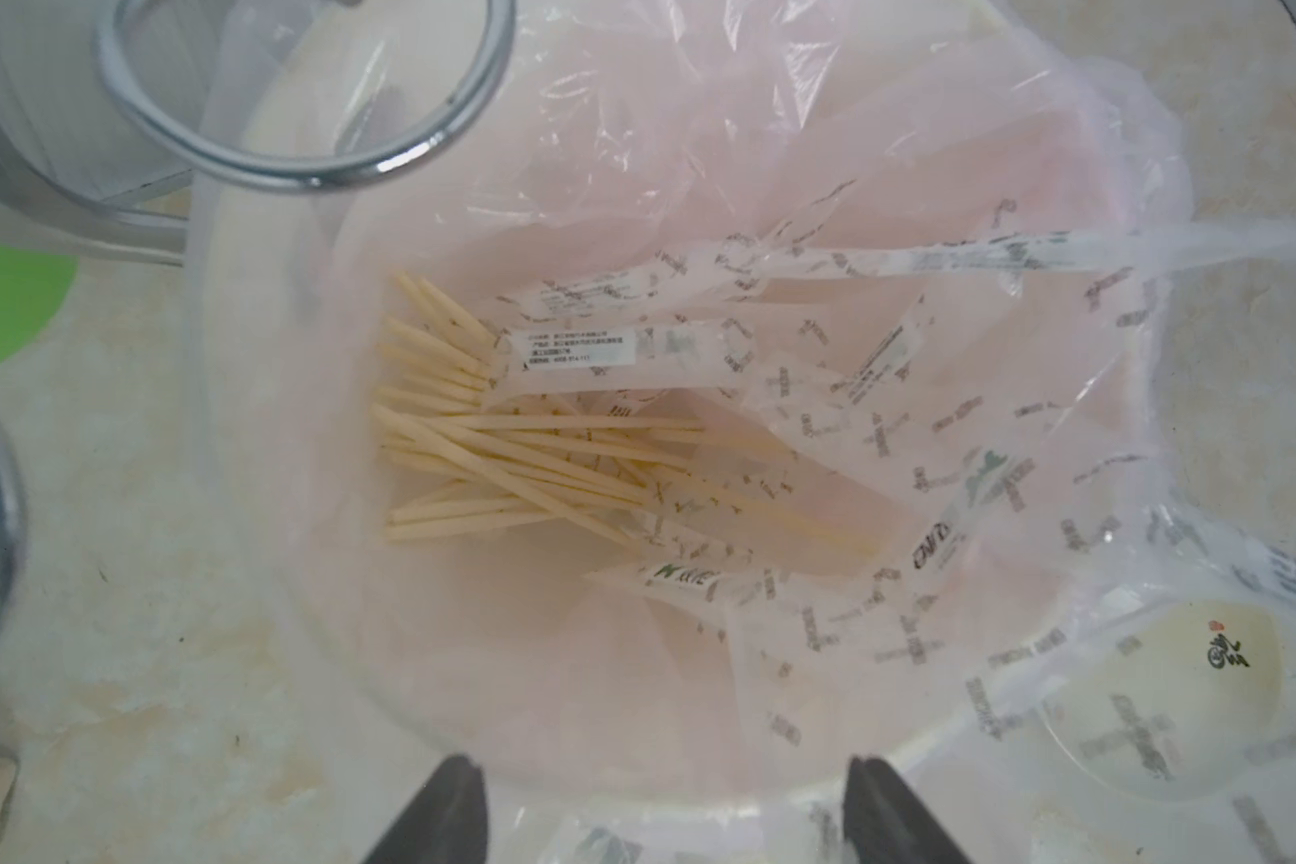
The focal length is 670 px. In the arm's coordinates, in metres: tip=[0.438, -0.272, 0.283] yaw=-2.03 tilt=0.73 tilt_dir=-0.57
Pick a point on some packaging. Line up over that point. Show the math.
Packaging: at (960, 635)
Going straight down, the gripper lands at: (601, 644)
Gap right in the picture: about 0.069 m
Gap up in the picture: about 0.016 m
Picture right, in the arm's axes = (cos(yaw), sin(yaw)) = (cos(-2.03), sin(-2.03)) = (-0.443, -0.896)
Picture up, in the arm's axes = (-sin(yaw), cos(yaw)) = (0.896, -0.443)
Move = gap right * picture right + gap up * picture up = 0.069 * (-0.443, -0.896) + 0.016 * (0.896, -0.443) = (-0.016, -0.069) m
New position = tip + move = (0.438, -0.272) + (-0.016, -0.069) = (0.422, -0.341) m
Distance to move = sqrt((-0.016)^2 + (-0.069)^2) = 0.071 m
Lined up before the move (within 0.02 m)? 0.071 >= 0.02, so no
